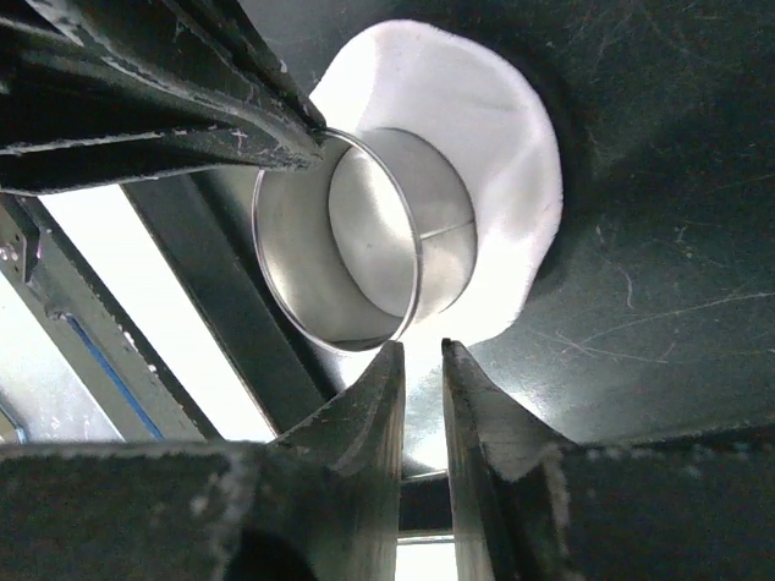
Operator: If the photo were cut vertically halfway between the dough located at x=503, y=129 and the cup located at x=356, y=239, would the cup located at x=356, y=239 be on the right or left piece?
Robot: left
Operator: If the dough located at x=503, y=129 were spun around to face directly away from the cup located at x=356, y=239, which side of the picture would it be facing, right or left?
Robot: right
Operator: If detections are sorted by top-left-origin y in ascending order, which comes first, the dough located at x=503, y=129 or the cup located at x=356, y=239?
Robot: the dough
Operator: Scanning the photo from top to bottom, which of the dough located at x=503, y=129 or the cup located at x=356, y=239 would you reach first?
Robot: the dough
